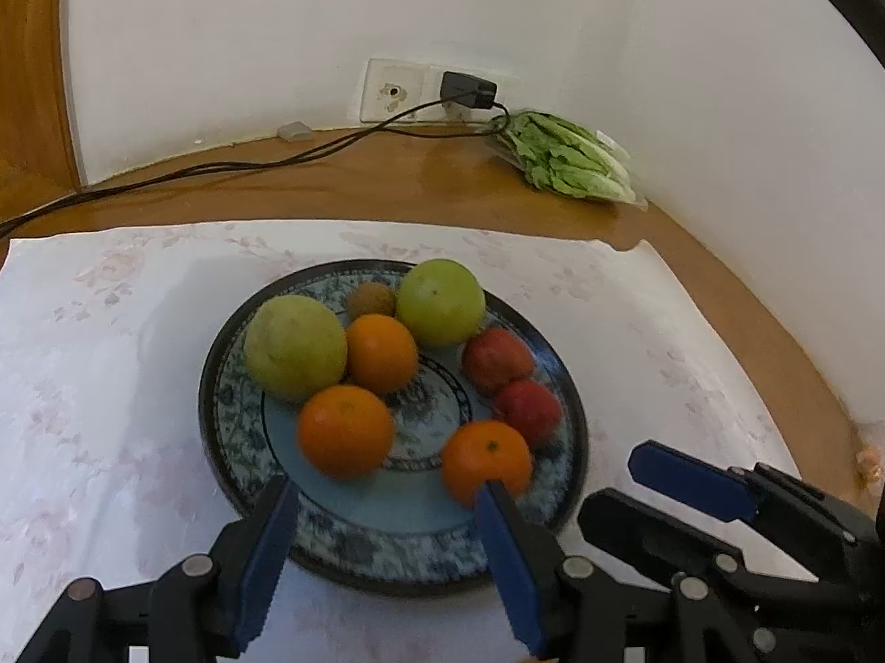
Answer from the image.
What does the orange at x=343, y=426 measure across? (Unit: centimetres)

3 centimeters

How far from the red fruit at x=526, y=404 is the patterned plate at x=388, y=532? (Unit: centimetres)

8 centimeters

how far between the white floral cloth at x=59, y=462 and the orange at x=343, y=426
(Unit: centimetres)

13 centimeters

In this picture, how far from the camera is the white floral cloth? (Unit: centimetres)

14 centimeters

